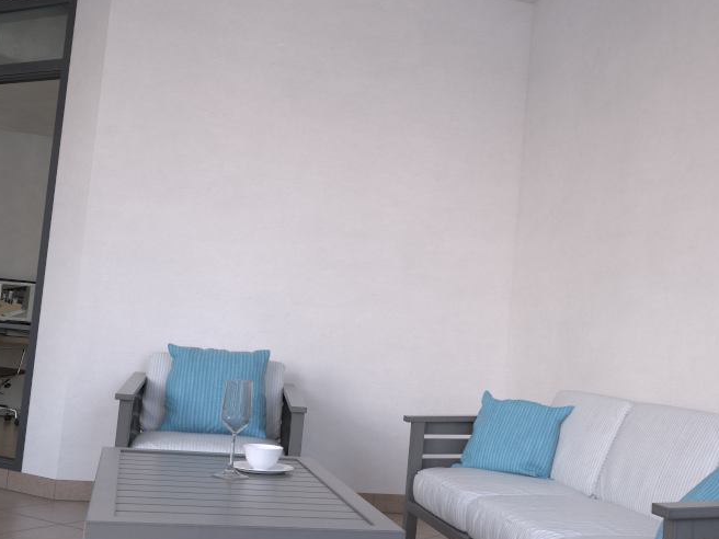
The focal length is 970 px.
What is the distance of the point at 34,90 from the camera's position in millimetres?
7628

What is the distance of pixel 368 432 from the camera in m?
5.18

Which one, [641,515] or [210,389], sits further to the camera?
[210,389]

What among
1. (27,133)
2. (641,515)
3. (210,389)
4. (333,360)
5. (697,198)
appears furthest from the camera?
(27,133)

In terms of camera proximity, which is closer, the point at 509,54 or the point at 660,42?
the point at 660,42

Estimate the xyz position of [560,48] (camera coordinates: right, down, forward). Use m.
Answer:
(1.06, -1.17, 5.07)

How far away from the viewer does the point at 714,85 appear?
361cm

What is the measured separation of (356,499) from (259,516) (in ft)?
1.31

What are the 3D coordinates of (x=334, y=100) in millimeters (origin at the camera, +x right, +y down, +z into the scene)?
(-131, -911, 5229)

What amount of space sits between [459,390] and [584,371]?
1.03 meters

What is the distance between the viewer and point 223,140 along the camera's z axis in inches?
200

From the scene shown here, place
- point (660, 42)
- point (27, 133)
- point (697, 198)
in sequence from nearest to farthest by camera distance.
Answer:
point (697, 198) → point (660, 42) → point (27, 133)

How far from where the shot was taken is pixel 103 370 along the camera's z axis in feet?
16.1

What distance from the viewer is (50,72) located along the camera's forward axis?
5.19m

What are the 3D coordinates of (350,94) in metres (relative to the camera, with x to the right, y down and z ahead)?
(-0.05, -0.95, 5.25)

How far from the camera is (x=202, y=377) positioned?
14.9ft

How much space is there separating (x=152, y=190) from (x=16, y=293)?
4.87 m

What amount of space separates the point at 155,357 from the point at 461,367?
165 cm

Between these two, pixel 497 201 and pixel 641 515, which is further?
pixel 497 201

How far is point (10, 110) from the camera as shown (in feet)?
27.8

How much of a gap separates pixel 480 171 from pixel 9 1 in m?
2.76

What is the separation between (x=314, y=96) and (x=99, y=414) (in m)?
1.97

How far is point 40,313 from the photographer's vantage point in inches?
197
